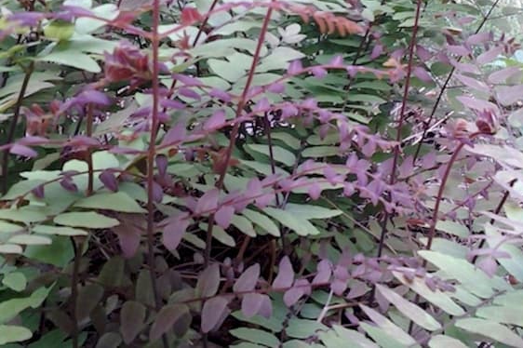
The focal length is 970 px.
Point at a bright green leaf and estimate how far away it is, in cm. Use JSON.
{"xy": [86, 220], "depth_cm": 71.3}
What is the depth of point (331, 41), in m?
1.052
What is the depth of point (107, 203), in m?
0.731
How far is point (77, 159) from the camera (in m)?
0.790
